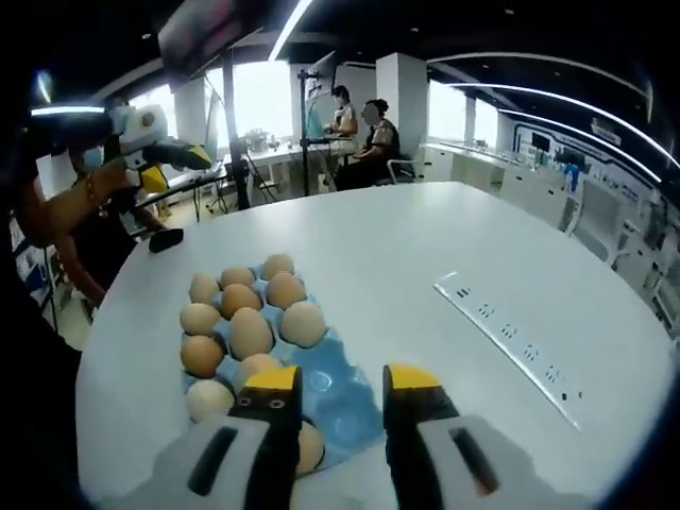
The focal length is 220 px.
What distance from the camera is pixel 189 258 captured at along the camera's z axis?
0.35m

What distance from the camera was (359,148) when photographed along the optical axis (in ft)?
6.44

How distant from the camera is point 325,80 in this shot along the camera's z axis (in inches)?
47.22

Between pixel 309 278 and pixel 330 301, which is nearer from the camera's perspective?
pixel 330 301

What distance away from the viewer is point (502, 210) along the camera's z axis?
553 mm

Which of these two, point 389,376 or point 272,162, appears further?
point 272,162

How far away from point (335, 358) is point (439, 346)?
10.8 cm

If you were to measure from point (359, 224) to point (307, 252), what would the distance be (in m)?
0.14

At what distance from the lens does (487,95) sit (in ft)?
12.49

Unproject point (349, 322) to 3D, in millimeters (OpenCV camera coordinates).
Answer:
(6, 65, 233)

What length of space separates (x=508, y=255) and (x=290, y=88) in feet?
14.75

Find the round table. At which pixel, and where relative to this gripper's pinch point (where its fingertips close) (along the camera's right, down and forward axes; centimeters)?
(425, 244), offset (13.2, -8.4, 24.2)

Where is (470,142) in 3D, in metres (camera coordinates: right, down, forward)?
(3.352, -3.139, 4.587)

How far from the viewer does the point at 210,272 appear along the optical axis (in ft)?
1.02

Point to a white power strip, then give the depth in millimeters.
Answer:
[510,340], 190 millimeters

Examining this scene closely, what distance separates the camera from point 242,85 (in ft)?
8.94

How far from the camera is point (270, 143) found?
8.499 feet

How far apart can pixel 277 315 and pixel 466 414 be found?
193 millimetres

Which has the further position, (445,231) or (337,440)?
(445,231)
